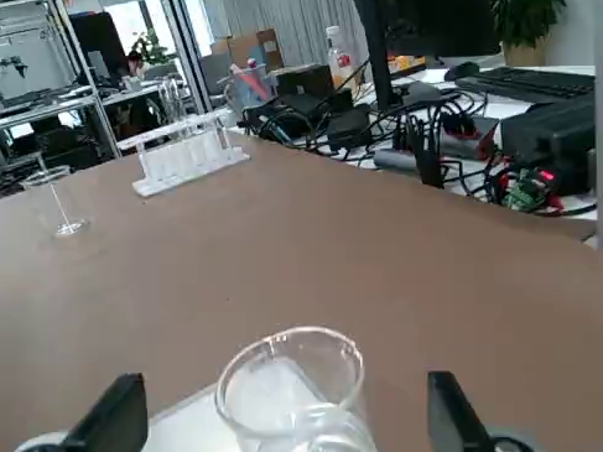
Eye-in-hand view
Could you check which is nearer to the camera, the point at (x=398, y=181) or the point at (x=523, y=193)?
That would be the point at (x=523, y=193).
Could you check which is nearer to the camera, the point at (x=327, y=73) or the point at (x=332, y=442)?
That would be the point at (x=332, y=442).
Could you check which is nearer to the camera, the point at (x=188, y=266) or the point at (x=192, y=368)?
That would be the point at (x=192, y=368).
From the camera, how far is the point at (x=306, y=318)? [metres]
Roughly 0.412 meters.
